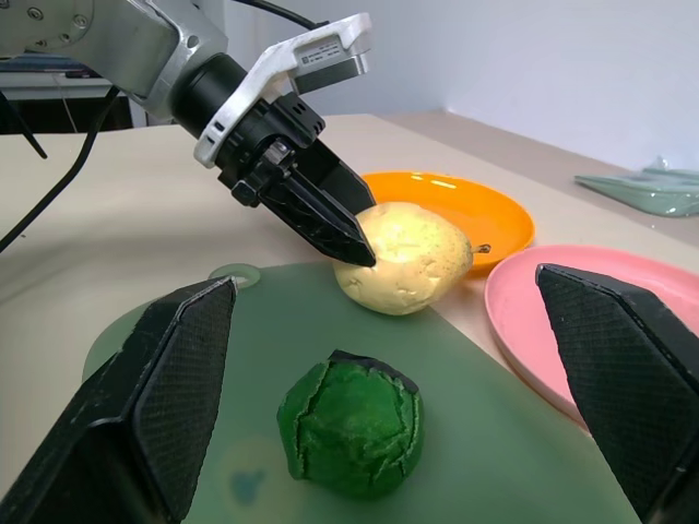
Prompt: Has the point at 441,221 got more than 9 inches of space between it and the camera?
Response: Yes

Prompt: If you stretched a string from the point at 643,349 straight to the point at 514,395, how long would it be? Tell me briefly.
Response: Approximately 7.3 inches.

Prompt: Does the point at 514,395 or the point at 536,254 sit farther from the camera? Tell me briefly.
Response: The point at 536,254 is more distant.

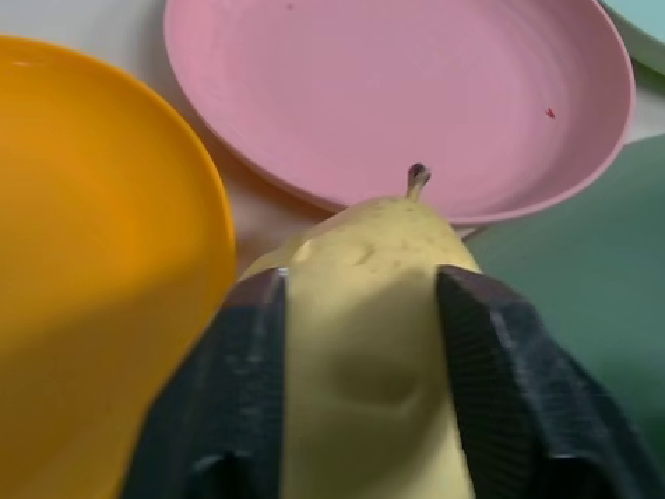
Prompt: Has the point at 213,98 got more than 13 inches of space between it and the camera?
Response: No

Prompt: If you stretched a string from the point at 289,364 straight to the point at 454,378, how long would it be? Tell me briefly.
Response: Approximately 1.1 inches.

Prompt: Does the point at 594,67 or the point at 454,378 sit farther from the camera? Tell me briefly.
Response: The point at 594,67 is more distant.

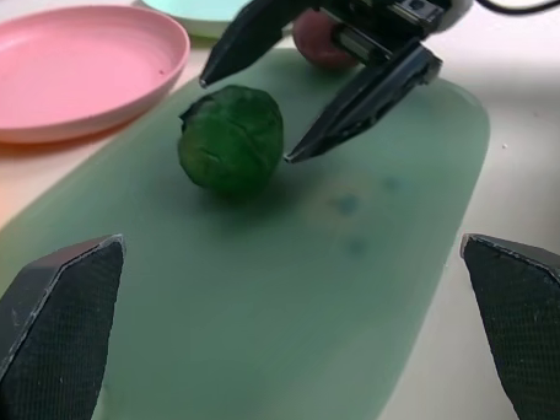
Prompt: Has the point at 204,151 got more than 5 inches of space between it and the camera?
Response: Yes

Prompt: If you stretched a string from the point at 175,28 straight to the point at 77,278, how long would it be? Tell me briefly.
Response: Approximately 13.6 inches.

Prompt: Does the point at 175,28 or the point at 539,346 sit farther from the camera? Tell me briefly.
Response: The point at 175,28 is more distant.

